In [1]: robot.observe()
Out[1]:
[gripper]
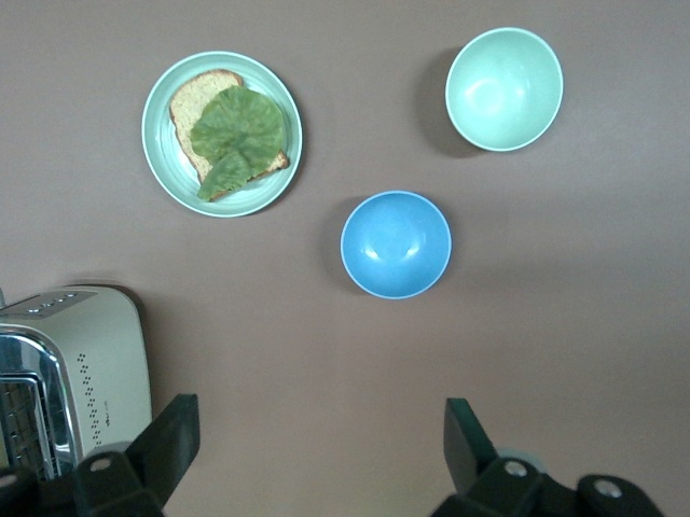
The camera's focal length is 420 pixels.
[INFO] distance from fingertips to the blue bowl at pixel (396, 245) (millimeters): 405
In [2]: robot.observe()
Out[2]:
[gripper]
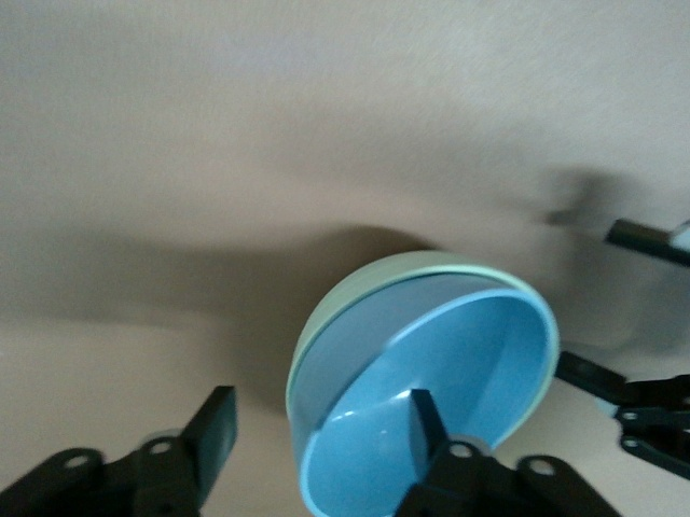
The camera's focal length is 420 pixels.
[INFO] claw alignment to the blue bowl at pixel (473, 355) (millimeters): 78 right and 6 up
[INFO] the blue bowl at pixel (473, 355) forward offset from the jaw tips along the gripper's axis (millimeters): 63
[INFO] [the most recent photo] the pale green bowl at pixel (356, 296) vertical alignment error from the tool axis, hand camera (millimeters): 48 up
